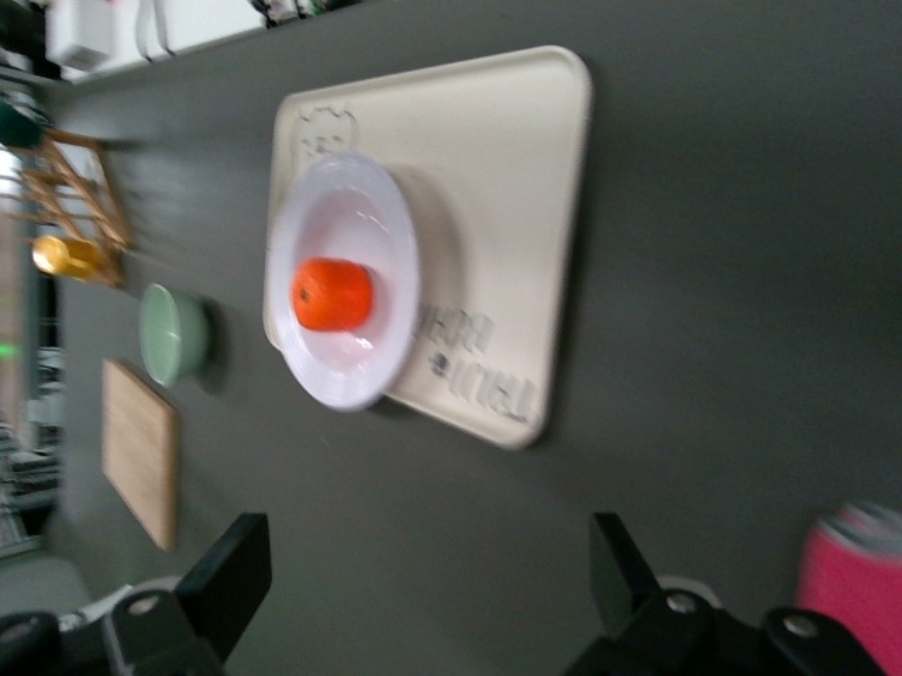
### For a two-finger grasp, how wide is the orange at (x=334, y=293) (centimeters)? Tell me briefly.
The width of the orange at (x=334, y=293) is 7.0 centimeters.

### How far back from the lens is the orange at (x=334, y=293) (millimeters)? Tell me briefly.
The range from the camera to the orange at (x=334, y=293) is 456 millimeters.

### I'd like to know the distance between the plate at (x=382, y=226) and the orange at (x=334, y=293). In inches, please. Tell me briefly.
Straight-line distance, the plate at (x=382, y=226) to the orange at (x=334, y=293): 2.9 inches.

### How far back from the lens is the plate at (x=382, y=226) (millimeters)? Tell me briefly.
In this image, the depth of the plate at (x=382, y=226) is roughly 474 millimeters.

